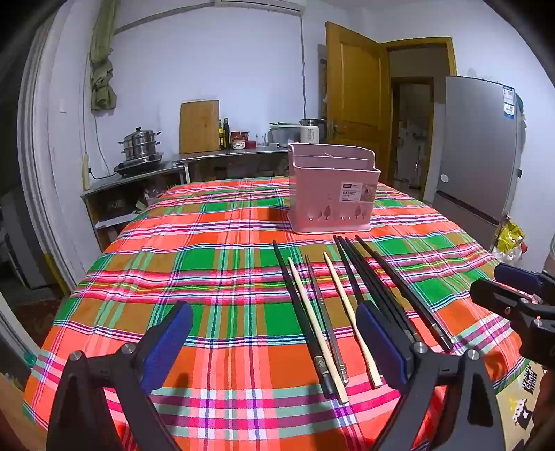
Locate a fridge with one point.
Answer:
[476, 155]

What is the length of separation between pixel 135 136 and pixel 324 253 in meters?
1.45

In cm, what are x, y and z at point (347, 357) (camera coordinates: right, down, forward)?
(6.2, 11.3, 15.2)

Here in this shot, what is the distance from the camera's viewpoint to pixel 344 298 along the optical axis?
0.706 feet

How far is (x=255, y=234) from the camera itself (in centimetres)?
34.7

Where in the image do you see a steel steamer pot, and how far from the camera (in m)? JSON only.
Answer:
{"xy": [140, 145], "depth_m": 1.145}

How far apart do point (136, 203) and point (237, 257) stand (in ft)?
4.30

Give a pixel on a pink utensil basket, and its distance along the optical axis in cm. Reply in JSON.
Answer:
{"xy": [331, 188], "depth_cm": 32.6}

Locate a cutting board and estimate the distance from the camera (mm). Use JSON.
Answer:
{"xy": [199, 125], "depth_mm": 1505}

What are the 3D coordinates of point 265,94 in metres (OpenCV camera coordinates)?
(-0.100, -1.159, 1.643)

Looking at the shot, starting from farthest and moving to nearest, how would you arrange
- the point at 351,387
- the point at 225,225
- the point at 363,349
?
the point at 225,225 > the point at 363,349 > the point at 351,387

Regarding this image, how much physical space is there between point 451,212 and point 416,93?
285.4 cm

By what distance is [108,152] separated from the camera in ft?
4.18

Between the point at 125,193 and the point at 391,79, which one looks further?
the point at 391,79

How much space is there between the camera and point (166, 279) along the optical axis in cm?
24.3

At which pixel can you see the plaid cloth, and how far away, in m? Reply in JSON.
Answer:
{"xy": [207, 277], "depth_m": 0.250}

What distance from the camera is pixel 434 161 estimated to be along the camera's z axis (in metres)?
2.40

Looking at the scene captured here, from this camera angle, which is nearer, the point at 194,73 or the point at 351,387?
the point at 351,387

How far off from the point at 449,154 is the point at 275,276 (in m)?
1.32

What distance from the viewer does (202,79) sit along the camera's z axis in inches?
54.79

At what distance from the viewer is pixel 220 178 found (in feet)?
5.50

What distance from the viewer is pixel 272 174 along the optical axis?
184.3 cm
